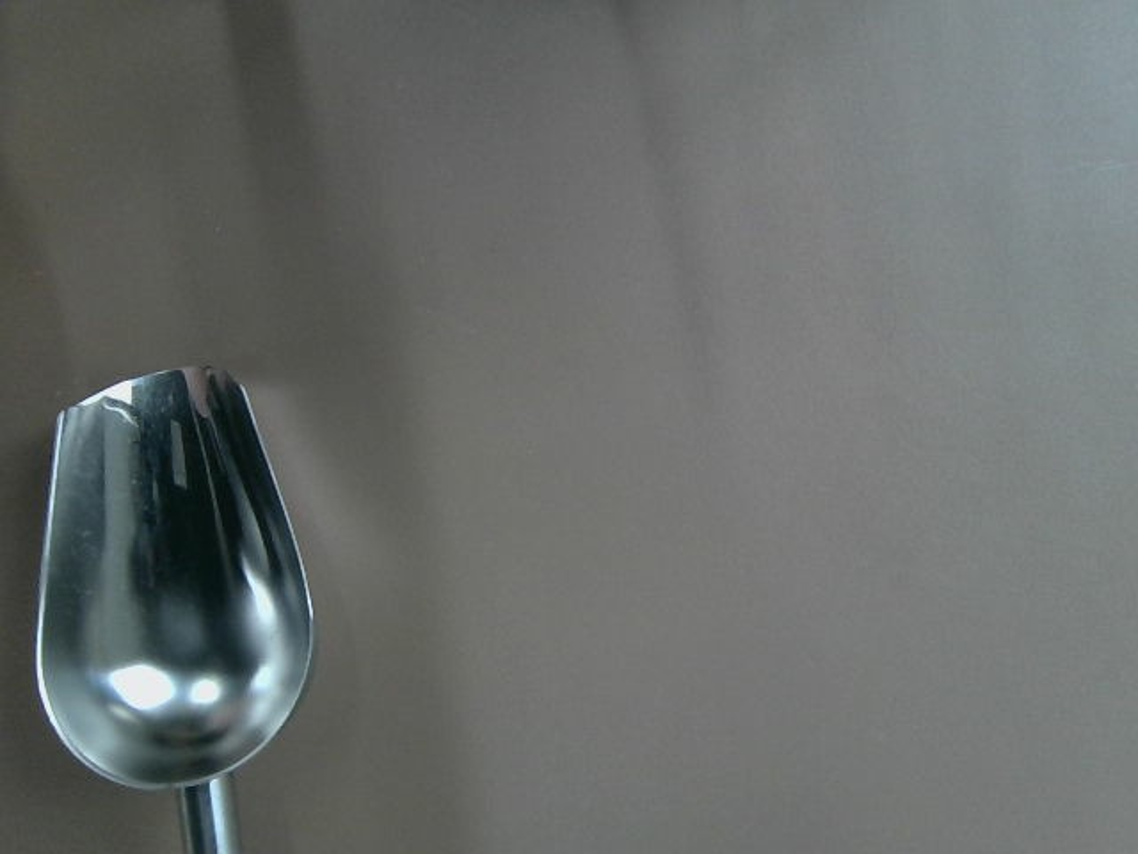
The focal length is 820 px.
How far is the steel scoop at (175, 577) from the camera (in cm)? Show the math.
True span ≈ 14.8 cm
Edge pixels: (175, 370), (175, 785)
Apparent span = 785 - 370 = 415 px
Distance = focal length * true span / apparent span = 820 * 14.8 / 415 = 29.2 cm
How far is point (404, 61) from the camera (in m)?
0.32
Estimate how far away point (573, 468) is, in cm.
32.5
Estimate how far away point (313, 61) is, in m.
0.32
